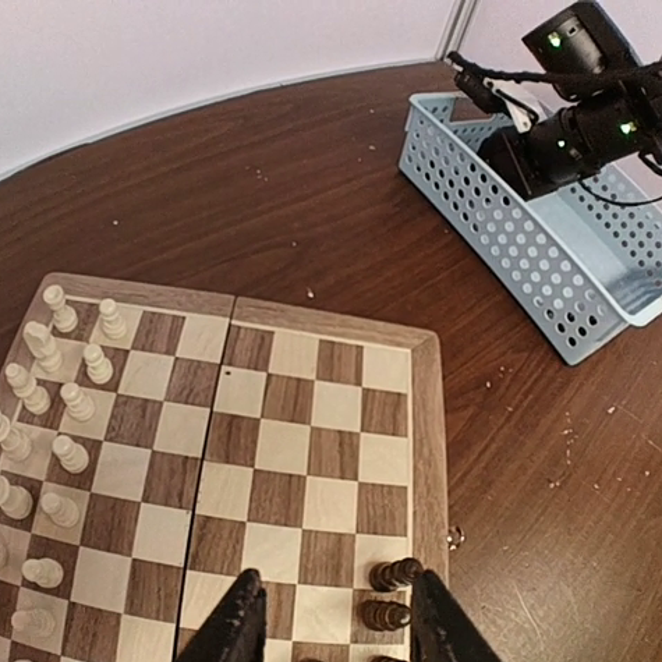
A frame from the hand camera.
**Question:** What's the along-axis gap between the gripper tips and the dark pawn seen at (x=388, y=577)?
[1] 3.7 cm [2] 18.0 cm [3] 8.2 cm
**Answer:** [3]

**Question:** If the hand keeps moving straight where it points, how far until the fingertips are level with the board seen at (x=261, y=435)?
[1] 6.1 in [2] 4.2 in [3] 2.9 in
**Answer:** [1]

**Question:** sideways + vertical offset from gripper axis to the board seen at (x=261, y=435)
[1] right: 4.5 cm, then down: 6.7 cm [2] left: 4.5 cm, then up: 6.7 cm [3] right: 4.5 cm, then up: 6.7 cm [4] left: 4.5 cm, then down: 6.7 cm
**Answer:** [4]

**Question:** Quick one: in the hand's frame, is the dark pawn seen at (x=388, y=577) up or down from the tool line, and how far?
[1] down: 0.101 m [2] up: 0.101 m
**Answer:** [1]

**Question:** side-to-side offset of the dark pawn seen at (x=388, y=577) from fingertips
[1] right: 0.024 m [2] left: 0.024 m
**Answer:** [1]

